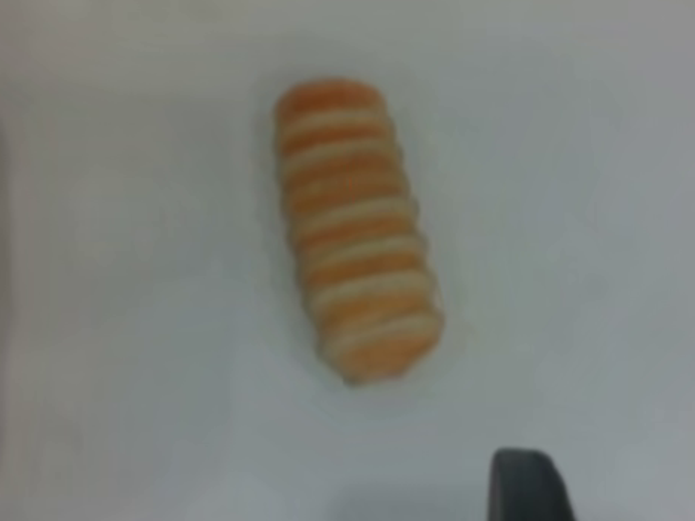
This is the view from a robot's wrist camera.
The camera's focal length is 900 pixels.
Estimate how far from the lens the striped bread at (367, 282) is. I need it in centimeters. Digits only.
40.8
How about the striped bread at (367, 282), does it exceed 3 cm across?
yes
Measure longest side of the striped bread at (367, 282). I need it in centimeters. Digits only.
14.8
